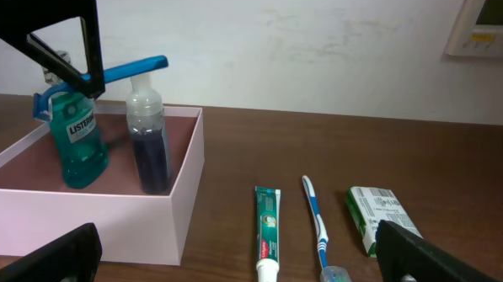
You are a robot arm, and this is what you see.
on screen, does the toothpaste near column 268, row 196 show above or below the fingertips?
above

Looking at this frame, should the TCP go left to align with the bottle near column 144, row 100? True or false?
true

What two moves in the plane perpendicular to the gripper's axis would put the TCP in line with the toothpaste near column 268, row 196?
right 0.046 m, down 0.143 m

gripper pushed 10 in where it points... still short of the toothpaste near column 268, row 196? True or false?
false

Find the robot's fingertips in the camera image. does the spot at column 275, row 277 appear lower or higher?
lower

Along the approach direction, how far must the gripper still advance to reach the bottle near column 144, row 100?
approx. 0.228 m

